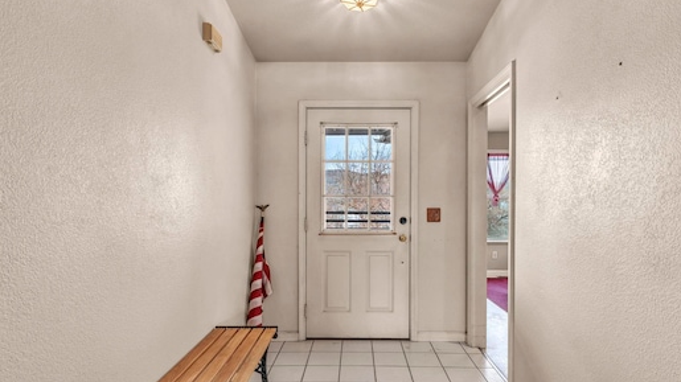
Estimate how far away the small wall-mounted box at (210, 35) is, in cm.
215.2
